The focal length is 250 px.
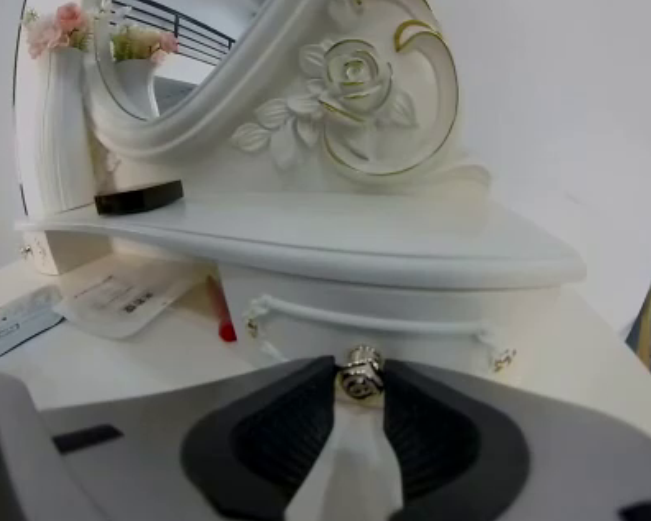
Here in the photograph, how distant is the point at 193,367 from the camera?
6.28 inches

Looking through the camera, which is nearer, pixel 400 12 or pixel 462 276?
pixel 462 276

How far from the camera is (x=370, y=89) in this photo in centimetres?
15.9

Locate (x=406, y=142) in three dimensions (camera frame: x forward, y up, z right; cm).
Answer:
(17.7, 9.5, 6.3)

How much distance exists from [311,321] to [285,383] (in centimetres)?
3.9

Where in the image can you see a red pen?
(224, 311)

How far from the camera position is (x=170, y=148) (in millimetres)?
247

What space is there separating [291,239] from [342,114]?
0.427 feet

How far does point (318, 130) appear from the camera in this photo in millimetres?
202

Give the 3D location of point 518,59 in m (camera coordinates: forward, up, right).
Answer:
(0.129, 0.167, 0.154)

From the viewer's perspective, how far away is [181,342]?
0.597 ft

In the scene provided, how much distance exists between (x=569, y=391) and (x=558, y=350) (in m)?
0.048

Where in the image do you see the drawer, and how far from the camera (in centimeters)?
[392,321], 10.7 centimeters

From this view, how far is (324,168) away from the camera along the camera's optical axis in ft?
0.704

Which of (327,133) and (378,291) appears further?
(327,133)

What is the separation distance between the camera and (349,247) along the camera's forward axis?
3.79 inches

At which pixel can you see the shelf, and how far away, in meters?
(344, 245), 0.098 meters

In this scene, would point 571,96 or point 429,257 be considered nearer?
point 429,257

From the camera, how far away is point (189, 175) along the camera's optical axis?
0.267m

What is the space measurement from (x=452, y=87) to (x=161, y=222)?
9.11 inches
